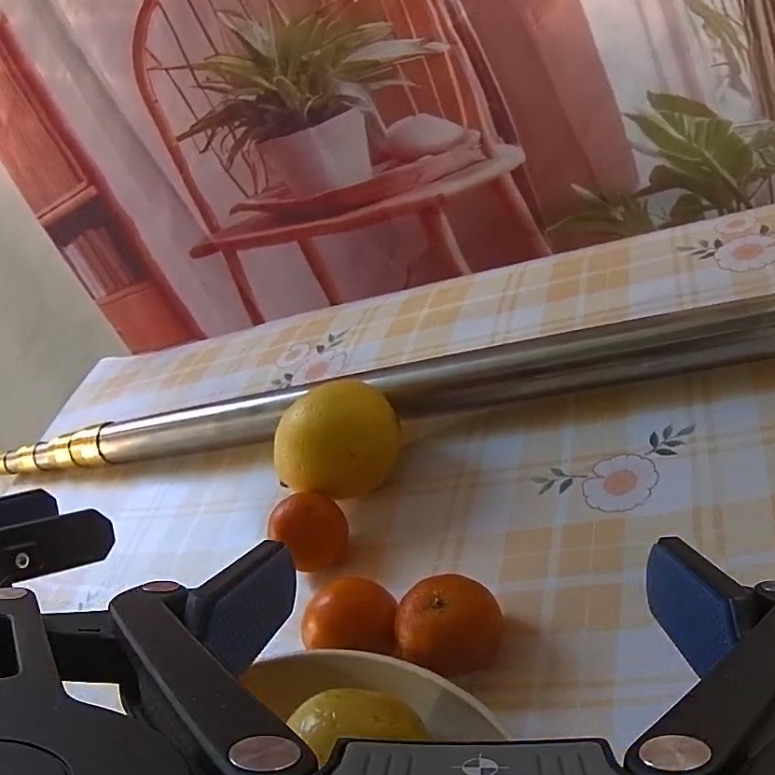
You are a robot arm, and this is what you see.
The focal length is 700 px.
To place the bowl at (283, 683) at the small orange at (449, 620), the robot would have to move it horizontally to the right in the image.
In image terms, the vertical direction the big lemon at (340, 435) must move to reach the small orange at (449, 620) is down.
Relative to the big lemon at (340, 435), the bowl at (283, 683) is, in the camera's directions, 12 mm to the left, 87 mm down and 66 mm back.
